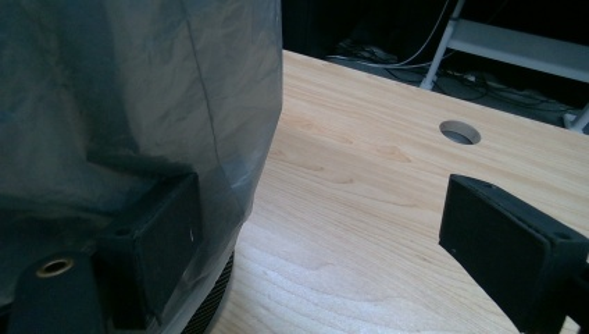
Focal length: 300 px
Comparing the spot at x=304, y=45 and the spot at x=397, y=273, the smaller distance from the camera belongs to the spot at x=397, y=273.
Measured from the camera, the closer of the spot at x=381, y=281 and the spot at x=524, y=174 is the spot at x=381, y=281.
The spot at x=517, y=61 lies at roughly 145.8 cm from the camera.
Relative to the camera, the spot at x=463, y=298 sits at a depth of 22.6 cm.
The spot at x=542, y=61 appears at a camera distance of 141.4 cm.
